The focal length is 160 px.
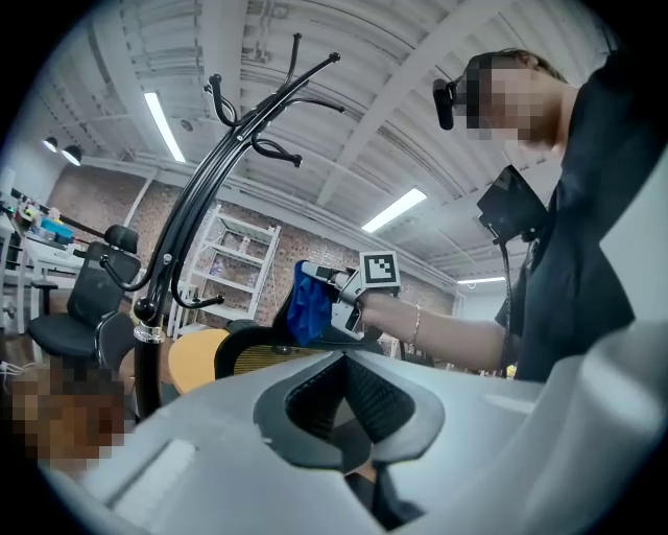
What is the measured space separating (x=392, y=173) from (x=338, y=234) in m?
1.616

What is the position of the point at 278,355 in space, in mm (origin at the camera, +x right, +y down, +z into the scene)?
(-124, 173, 292)

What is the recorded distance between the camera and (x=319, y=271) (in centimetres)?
30.1

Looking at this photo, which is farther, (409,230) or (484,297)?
(484,297)

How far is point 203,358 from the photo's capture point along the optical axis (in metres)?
0.478

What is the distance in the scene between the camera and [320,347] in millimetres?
370

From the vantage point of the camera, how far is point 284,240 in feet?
9.354

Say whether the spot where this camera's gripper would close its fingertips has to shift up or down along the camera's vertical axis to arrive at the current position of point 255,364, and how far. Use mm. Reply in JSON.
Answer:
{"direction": "down", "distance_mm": 123}

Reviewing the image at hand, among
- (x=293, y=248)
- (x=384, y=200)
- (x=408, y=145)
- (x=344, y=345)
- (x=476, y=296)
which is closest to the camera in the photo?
(x=344, y=345)

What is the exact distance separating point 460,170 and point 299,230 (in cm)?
277.0

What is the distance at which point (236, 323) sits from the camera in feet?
3.098

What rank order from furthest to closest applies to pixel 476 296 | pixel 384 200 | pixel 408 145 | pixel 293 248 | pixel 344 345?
pixel 476 296, pixel 293 248, pixel 384 200, pixel 408 145, pixel 344 345

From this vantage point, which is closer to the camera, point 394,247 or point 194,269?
point 194,269

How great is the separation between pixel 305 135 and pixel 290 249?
1.882 meters

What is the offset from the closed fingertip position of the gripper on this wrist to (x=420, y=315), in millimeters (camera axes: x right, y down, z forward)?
(128, 19, 131)

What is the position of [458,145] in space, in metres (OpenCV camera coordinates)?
(1.311, -1.374, 1.195)

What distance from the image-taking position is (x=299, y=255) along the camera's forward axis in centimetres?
292.6

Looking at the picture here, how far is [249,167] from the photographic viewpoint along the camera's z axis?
93.08 inches

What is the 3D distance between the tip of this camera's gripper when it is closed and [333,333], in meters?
0.305

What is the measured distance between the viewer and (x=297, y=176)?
2.428 metres

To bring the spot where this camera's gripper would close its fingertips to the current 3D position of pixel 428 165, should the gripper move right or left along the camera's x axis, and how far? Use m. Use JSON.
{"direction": "right", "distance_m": 1.109}

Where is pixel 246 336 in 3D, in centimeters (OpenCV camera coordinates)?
(-16.8, 12.0, 25.6)

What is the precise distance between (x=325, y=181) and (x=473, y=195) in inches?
88.77

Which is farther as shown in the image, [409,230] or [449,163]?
[409,230]

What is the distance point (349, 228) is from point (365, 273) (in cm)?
283.6

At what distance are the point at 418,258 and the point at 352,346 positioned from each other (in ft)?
11.403

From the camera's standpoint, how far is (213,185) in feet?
0.677
